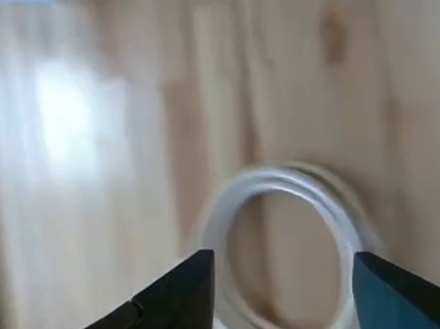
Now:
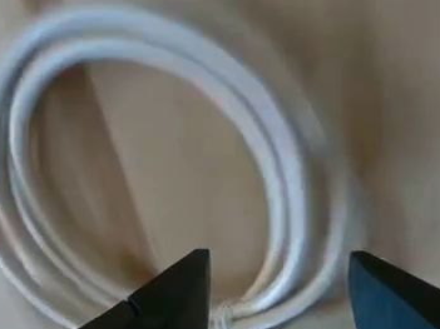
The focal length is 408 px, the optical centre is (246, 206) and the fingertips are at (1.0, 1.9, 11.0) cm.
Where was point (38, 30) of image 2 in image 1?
[244, 177]
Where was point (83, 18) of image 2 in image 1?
[264, 172]
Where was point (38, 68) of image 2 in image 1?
[240, 196]
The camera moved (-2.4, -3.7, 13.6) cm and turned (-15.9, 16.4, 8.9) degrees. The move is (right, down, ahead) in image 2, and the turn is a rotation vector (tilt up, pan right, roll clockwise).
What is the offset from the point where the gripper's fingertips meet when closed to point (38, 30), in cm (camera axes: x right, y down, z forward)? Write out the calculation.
In image 1: (244, 177)
Lens distortion: small
Without the rotation = (244, 177) rotated by (15.9, -16.4, -8.9) degrees = (105, 64)
Shift in x = 105 - 38 = 67 px
Pixels from centre = 105 - 246 = -141 px
Depth = (focal length · move right - pixels from centre · move ahead) / shift = (408 · (-2.4) - (-141) · 13.6) / 67 = (-979.2 - (-1917.6)) / 67 = 938.4 / 67 = 14.0 cm
Right of the camera = (x - centre x) · depth / focal length = (38 - 246) · 14.0 / 408 = -7.1 cm
Down from the camera = (y - centre y) · depth / focal length = (30 - 206) · 14.0 / 408 = -6.0 cm
From the fingertips = (right, down, depth) - fingertips = (-7.1, -6.0, 14.0) - (1.0, 1.9, 11.0) = (-8.1, -7.9, 3.0) cm
Between the fingers? no
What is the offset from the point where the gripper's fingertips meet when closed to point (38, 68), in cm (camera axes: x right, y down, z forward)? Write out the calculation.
In image 1: (240, 196)
Lens distortion: small
Without the rotation = (240, 196) rotated by (15.9, -16.4, -8.9) degrees = (105, 86)
Shift in x = 105 - 38 = 67 px
Pixels from centre = 105 - 246 = -141 px
Depth = (focal length · move right - pixels from centre · move ahead) / shift = (408 · (-2.4) - (-141) · 13.6) / 67 = (-979.2 - (-1917.6)) / 67 = 938.4 / 67 = 14.0 cm
Right of the camera = (x - centre x) · depth / focal length = (38 - 246) · 14.0 / 408 = -7.1 cm
Down from the camera = (y - centre y) · depth / focal length = (68 - 206) · 14.0 / 408 = -4.7 cm
From the fingertips = (right, down, depth) - fingertips = (-7.1, -4.7, 14.0) - (1.0, 1.9, 11.0) = (-8.1, -6.6, 3.0) cm
Between the fingers? no
